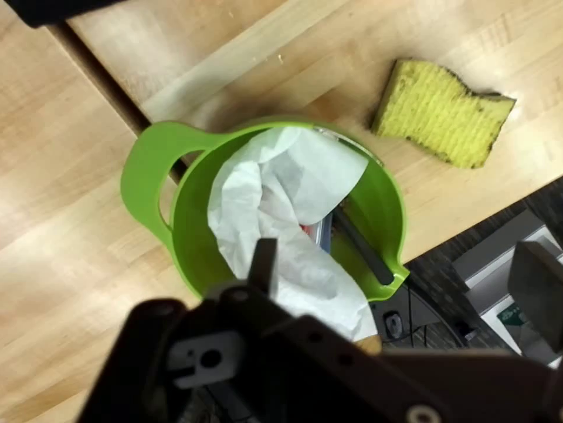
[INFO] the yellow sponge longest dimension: 113 mm
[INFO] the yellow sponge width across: 67 mm
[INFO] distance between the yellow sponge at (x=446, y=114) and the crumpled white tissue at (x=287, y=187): 152 mm
